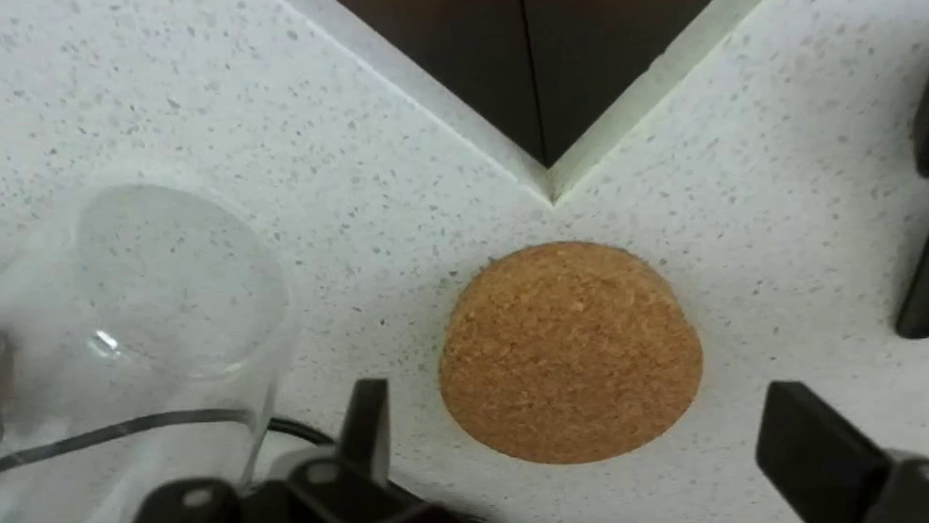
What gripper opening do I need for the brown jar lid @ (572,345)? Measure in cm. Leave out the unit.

10.8

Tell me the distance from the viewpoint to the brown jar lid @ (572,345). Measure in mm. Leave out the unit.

285

